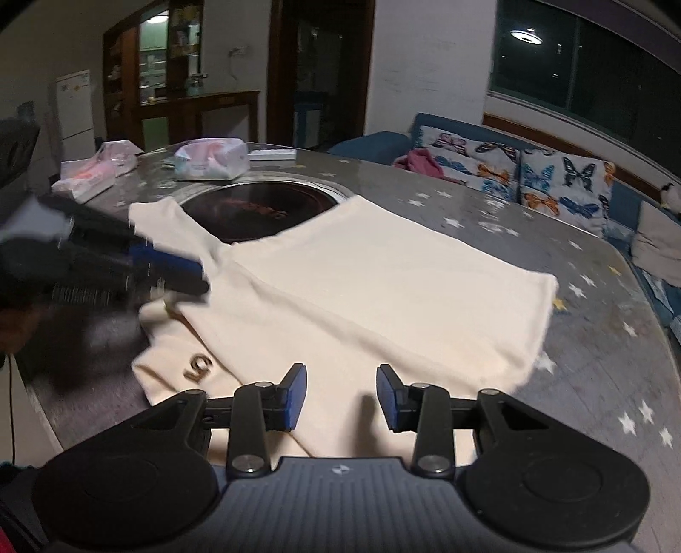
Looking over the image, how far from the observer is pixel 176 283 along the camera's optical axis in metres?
0.194

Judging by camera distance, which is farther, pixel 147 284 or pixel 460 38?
pixel 460 38

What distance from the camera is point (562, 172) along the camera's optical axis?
1332mm

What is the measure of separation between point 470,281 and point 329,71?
4215 millimetres

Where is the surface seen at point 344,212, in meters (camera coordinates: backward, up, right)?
(-0.390, 0.106, 0.005)

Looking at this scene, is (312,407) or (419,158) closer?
(312,407)

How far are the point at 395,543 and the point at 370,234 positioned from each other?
0.334 metres

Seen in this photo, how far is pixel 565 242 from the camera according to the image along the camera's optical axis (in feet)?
1.393

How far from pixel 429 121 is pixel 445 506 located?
6.586ft

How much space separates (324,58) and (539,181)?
3308 mm

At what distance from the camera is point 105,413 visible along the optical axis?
15.4 cm

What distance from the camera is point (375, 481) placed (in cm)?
5.2

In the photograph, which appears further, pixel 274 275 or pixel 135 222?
pixel 135 222

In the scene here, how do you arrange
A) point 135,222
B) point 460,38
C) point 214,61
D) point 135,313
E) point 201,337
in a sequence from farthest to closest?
1. point 214,61
2. point 460,38
3. point 135,222
4. point 135,313
5. point 201,337

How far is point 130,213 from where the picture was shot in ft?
1.200

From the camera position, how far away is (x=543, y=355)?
0.223 metres

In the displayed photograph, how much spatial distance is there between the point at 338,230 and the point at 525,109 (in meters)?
2.354

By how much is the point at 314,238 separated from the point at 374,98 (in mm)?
1960

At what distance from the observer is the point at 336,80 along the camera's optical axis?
132.94 inches

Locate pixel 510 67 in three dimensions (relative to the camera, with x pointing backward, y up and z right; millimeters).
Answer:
(-1736, 1816, 1344)

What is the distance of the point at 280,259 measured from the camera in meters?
0.296

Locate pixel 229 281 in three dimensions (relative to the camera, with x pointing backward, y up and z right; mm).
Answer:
(-247, 12, -91)

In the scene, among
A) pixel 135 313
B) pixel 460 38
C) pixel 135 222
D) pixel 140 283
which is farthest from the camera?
pixel 460 38
